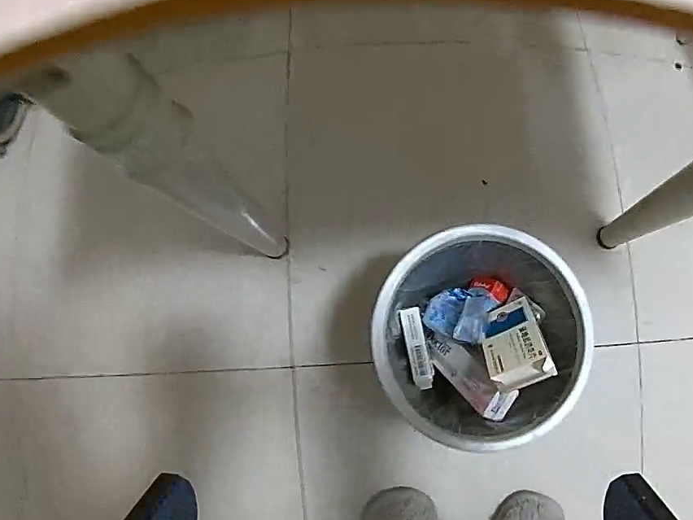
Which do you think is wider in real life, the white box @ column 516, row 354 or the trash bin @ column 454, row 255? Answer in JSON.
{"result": "trash bin"}
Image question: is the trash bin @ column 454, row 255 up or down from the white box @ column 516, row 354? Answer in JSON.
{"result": "up"}
